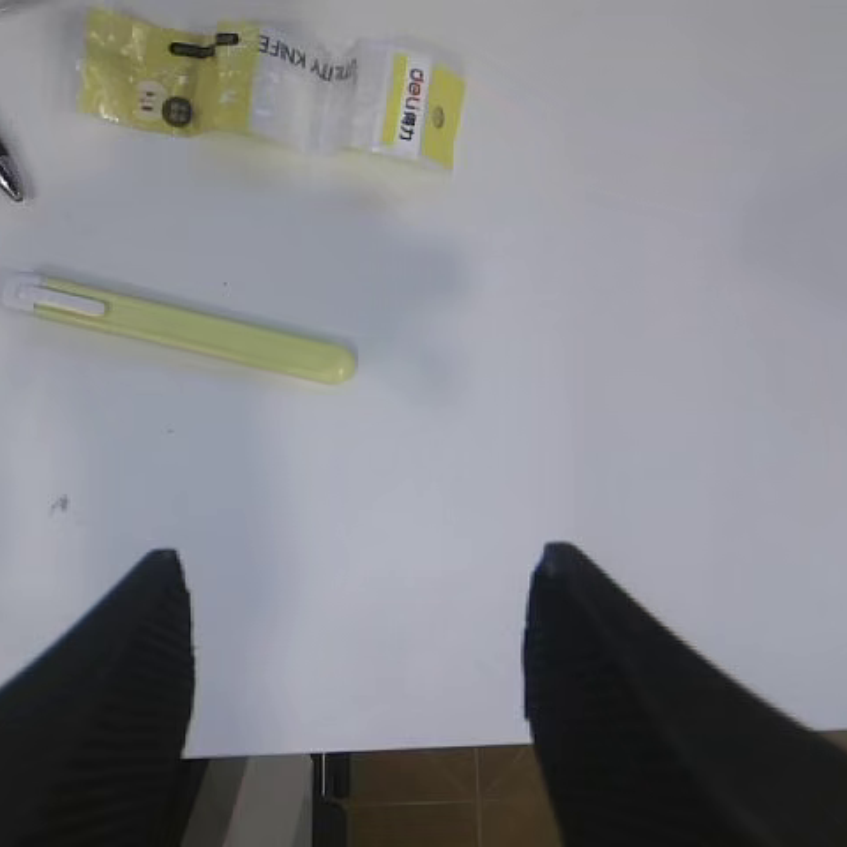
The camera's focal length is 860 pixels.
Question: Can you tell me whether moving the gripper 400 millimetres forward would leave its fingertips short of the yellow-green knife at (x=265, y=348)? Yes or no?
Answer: no

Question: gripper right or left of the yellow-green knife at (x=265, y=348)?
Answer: right

